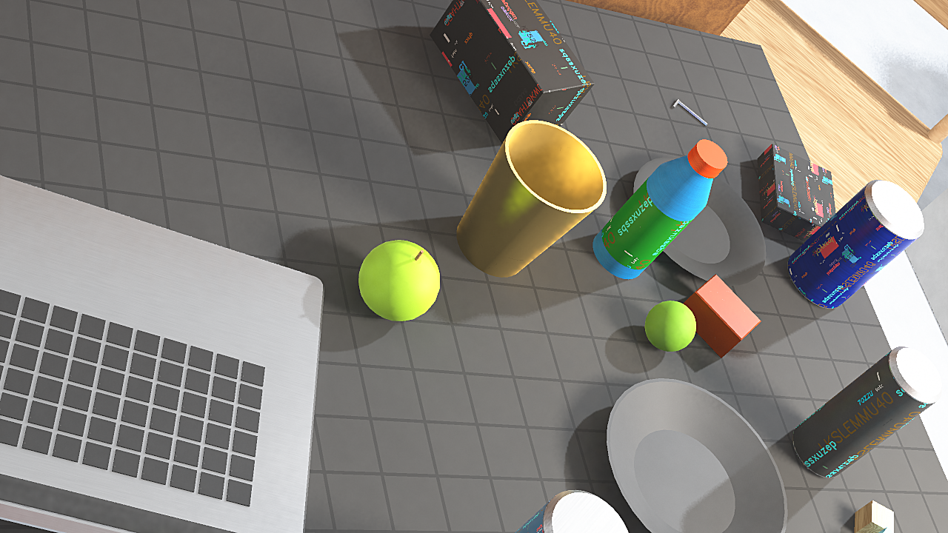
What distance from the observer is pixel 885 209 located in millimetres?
1340

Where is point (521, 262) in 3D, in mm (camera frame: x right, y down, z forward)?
(38, -3, 1215)

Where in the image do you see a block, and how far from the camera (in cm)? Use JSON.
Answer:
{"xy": [720, 315], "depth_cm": 129.0}

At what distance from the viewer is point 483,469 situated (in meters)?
1.106

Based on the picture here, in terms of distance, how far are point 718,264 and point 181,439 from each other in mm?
579

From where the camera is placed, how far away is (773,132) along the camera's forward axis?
1553 mm

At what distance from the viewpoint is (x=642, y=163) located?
4.642 feet

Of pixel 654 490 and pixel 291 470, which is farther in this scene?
pixel 654 490

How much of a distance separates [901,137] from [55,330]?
1.888 meters

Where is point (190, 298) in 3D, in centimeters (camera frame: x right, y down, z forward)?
(-19.8, 2.3, 105.3)

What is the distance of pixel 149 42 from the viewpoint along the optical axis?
1196mm

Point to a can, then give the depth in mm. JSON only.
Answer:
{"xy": [855, 243], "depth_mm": 1354}

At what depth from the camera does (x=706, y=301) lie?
1292mm

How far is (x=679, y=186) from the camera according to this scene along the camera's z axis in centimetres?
122.9

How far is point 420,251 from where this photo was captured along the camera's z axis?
43.70 inches

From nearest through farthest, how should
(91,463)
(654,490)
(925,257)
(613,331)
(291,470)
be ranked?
(91,463) < (291,470) < (654,490) < (613,331) < (925,257)

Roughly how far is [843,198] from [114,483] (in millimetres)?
1656

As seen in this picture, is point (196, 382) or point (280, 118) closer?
point (196, 382)

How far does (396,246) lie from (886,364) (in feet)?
1.329
